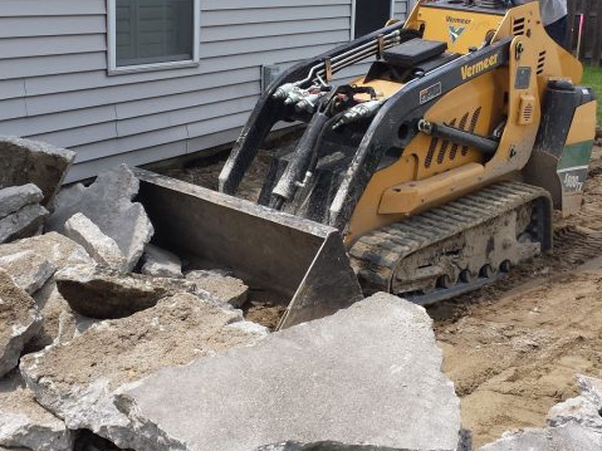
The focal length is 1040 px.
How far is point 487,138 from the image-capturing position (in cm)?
621

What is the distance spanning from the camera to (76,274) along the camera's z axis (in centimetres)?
426

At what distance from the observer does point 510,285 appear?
6186 mm

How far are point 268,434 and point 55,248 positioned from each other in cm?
192

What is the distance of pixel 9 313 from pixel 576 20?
14.9m

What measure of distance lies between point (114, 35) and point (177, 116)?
1068 millimetres

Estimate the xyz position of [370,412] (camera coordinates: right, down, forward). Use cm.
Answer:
(22, 59, 330)

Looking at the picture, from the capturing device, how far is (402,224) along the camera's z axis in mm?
5687

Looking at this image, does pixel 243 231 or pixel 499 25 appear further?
pixel 499 25

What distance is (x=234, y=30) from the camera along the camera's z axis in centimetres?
917

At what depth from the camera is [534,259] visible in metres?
6.68

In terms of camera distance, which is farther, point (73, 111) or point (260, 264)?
point (73, 111)

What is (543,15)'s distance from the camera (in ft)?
22.3

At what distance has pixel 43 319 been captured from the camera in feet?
13.8

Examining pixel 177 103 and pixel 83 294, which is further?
pixel 177 103

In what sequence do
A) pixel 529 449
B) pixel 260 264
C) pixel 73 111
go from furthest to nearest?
pixel 73 111 → pixel 260 264 → pixel 529 449

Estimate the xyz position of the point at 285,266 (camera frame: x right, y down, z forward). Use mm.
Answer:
(-72, 195, 4934)

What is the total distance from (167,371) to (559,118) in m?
3.97

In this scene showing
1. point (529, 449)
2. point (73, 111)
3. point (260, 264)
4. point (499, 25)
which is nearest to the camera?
point (529, 449)

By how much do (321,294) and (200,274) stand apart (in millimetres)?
820

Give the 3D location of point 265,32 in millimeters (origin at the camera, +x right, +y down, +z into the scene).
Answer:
(-331, -1818, 9712)

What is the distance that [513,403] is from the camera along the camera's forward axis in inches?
169

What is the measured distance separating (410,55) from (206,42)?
320 cm
